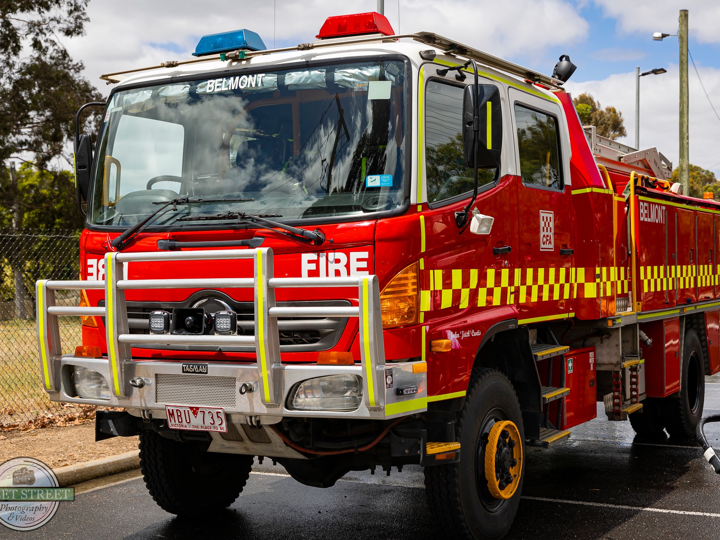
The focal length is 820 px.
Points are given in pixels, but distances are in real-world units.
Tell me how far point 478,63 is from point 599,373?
3032 mm

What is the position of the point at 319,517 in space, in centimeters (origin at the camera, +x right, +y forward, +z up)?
(-28, 562, -170)

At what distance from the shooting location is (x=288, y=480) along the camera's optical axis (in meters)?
6.76

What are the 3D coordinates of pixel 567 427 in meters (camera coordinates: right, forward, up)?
(1.45, 5.71, -1.10)

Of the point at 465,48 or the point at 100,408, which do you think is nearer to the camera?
the point at 465,48

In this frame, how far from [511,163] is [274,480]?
334 centimetres

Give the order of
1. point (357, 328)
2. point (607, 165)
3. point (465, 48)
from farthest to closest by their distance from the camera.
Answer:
point (607, 165) > point (465, 48) > point (357, 328)

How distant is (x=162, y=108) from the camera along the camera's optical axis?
16.3 feet

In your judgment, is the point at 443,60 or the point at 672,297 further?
the point at 672,297

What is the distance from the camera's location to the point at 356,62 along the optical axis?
4.45m

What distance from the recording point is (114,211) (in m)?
4.84

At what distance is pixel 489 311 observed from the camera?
15.7ft

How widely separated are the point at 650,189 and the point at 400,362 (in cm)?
406

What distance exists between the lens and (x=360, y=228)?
4.10m

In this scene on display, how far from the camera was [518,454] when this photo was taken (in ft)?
16.7

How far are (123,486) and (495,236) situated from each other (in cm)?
366

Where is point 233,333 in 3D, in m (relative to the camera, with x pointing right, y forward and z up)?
(-0.64, 4.17, -0.32)

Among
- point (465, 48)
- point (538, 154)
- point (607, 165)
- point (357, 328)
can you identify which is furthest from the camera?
point (607, 165)

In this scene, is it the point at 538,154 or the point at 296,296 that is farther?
the point at 538,154

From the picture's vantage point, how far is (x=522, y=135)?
5.40 meters

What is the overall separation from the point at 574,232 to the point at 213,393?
9.89 ft

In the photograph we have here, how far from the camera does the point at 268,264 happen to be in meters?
3.94

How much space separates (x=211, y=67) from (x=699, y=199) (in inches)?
224
